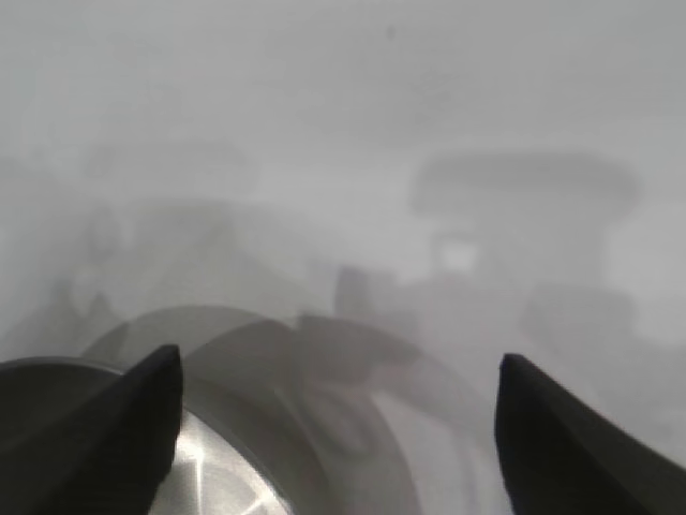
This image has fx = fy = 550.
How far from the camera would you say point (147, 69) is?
324 mm.
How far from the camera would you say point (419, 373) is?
265 mm.
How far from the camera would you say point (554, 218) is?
248 mm.
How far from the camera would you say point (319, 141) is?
287 mm.
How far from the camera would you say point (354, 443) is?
274 mm.
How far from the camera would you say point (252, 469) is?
284 mm.
